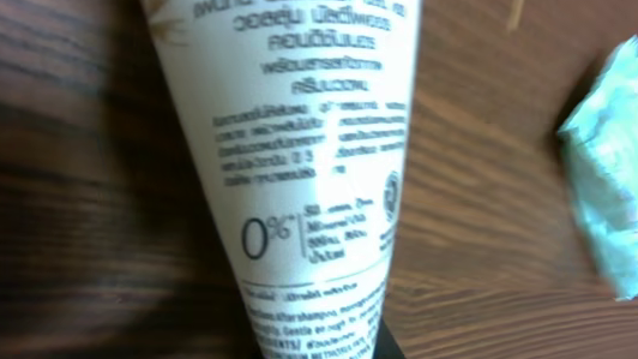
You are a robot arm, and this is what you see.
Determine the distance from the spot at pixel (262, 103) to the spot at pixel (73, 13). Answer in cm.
Around 5.9 cm.
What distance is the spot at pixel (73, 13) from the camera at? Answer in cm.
Around 8.3 cm.
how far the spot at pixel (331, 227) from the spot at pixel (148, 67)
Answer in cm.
Around 6.4 cm.
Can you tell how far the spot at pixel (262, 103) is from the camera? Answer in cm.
Around 5.4 cm.
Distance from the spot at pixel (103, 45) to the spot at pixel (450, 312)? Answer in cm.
Around 15.8 cm.
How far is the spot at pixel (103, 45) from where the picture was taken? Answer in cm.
Around 8.7 cm.
